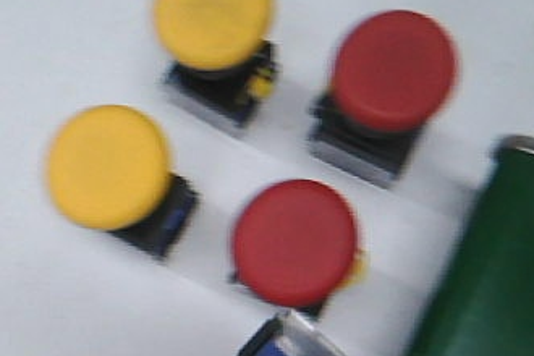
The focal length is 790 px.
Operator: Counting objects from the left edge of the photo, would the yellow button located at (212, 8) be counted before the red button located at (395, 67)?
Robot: yes
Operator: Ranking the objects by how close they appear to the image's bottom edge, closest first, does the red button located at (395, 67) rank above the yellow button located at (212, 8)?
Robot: yes
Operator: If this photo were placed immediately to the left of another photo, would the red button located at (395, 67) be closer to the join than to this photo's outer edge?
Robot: yes
